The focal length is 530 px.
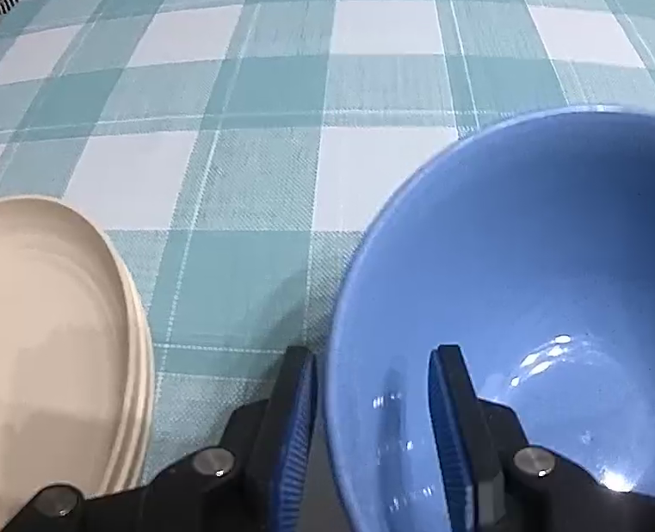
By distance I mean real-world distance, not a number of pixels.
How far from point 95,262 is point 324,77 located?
18.5 cm

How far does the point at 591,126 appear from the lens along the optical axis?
14.5cm

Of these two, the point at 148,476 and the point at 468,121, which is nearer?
the point at 148,476

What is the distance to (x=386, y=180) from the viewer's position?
10.53 inches

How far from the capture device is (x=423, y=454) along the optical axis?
0.461ft

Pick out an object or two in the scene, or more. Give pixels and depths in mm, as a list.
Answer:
- blue bowl [617, 342]: 174 mm
- tabletop [238, 66]: 330 mm

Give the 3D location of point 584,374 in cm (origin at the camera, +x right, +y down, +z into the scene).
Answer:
(9.2, 4.1, 17.3)

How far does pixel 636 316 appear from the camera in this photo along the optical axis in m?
0.17

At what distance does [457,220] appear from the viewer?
0.15 metres

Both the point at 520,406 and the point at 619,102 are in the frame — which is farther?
the point at 619,102

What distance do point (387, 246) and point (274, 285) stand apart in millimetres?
115

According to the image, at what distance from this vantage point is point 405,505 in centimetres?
12.2

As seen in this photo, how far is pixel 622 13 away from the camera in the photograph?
35.3 cm

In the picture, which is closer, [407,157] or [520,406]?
[520,406]

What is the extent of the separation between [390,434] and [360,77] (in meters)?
0.25

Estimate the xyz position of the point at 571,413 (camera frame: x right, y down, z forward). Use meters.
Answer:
(0.086, 0.054, 0.169)

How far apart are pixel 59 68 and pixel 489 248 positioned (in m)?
0.36

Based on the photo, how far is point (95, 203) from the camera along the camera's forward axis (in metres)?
0.28
